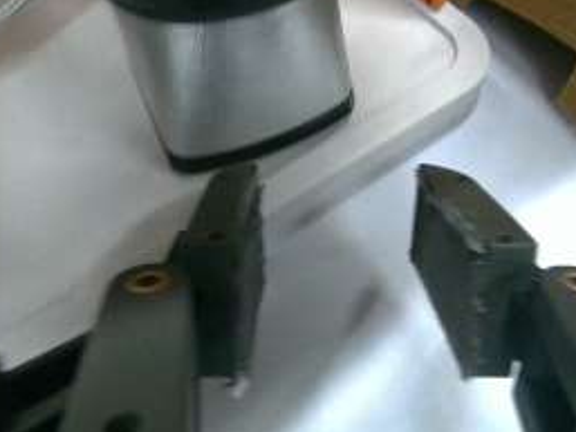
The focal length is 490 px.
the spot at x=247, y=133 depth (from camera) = 11 cm
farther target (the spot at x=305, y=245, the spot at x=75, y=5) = The spot at x=75, y=5
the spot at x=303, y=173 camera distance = 12 cm
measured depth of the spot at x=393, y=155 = 13 cm
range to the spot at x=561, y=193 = 13 cm
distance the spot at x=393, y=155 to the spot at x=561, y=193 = 5 cm
